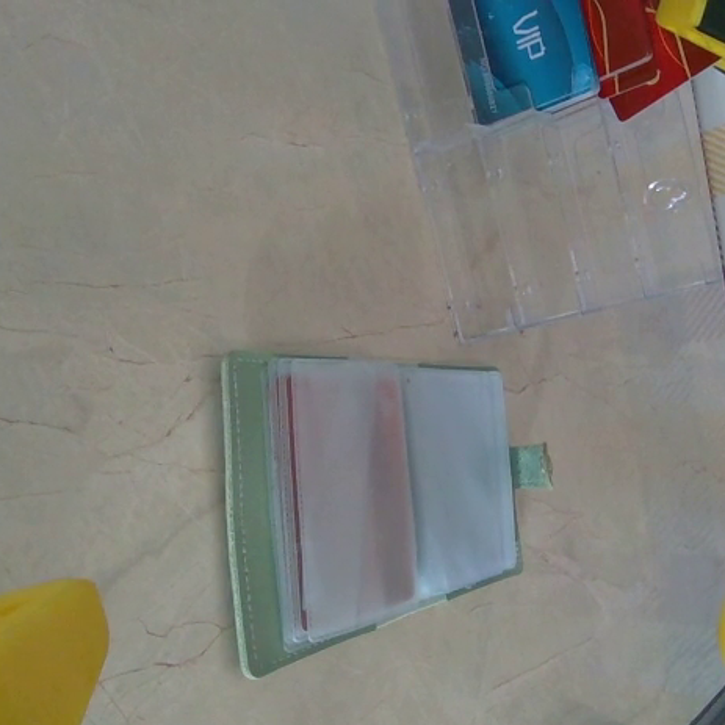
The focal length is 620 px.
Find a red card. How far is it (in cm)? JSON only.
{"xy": [619, 27], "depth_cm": 27.0}
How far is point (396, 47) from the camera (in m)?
0.308
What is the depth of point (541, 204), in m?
0.394
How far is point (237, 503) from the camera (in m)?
0.198
